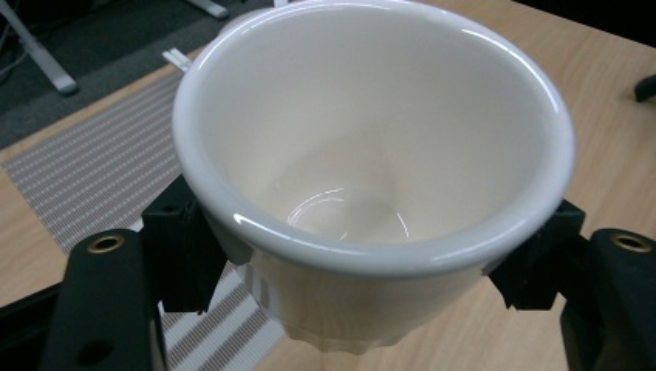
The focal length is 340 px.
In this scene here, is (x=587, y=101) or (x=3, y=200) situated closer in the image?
(x=3, y=200)

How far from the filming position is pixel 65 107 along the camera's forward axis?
1.253 meters

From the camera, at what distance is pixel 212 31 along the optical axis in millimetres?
1551

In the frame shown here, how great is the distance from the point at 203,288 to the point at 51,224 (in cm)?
27.2

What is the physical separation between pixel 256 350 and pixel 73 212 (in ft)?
0.641

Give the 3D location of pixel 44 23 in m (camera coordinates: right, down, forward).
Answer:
(-1.343, -0.766, 1.578)

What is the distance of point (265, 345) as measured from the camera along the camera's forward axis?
21.7cm

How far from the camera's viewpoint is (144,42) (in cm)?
149.6

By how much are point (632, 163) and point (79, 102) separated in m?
1.585

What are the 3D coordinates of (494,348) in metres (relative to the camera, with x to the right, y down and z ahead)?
(0.108, 0.106, 0.216)

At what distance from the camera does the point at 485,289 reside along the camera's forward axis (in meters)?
0.238

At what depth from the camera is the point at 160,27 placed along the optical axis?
1573 millimetres

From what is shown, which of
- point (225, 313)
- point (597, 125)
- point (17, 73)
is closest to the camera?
point (225, 313)

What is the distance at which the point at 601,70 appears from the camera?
1.281 feet

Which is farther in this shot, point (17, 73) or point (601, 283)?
point (17, 73)

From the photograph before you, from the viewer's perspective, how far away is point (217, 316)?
0.748ft

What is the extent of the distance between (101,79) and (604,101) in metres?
1.603
